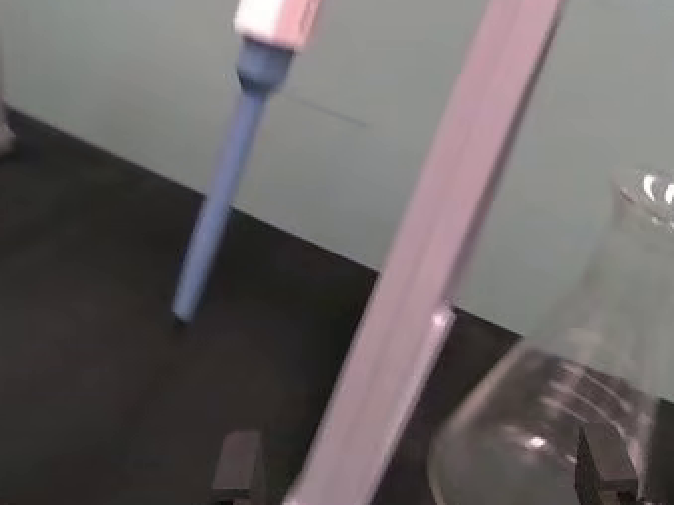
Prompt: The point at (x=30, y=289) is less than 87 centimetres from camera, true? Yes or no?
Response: Yes.

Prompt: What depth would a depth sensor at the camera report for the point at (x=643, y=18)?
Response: Maybe 58.0 centimetres.

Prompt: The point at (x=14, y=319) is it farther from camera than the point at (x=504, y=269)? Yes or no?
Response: No.

